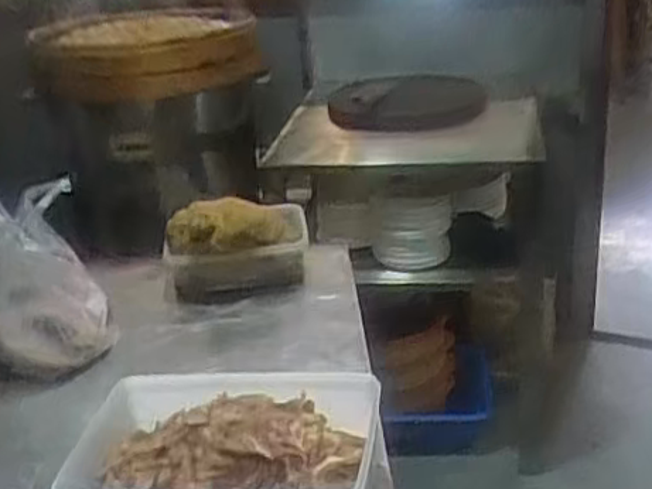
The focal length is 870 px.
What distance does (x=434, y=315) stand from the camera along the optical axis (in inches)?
93.16

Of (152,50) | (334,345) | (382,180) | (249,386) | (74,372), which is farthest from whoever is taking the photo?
(382,180)

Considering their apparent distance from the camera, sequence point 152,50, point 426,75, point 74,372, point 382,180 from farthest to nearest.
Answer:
point 426,75
point 382,180
point 152,50
point 74,372

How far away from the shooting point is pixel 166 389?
976 millimetres

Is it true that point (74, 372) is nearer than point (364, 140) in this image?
Yes

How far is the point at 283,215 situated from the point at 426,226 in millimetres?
743

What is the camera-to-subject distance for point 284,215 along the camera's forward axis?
1445 mm

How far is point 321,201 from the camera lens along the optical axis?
224.2 cm

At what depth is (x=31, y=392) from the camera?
1.17 metres

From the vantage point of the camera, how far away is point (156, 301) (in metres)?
1.31

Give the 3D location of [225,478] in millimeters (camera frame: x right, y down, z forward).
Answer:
(-96, 224, 831)

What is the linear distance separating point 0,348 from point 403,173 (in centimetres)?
120.8

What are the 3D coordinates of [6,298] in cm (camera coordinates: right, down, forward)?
(-45.9, 7.8, 125.4)

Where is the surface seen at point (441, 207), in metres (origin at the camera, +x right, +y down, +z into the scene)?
(0.286, -0.092, 2.126)

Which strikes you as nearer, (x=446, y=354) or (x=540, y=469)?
(x=540, y=469)

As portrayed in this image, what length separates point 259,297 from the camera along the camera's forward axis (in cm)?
137.4

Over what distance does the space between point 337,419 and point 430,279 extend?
1.23 m

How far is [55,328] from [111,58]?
2.783 ft

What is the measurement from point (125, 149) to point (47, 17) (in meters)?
0.33

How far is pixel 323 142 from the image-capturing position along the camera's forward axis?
86.40 inches

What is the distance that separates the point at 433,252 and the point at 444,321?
1.149 feet

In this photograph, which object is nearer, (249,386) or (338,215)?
(249,386)

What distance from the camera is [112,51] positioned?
1.81 metres
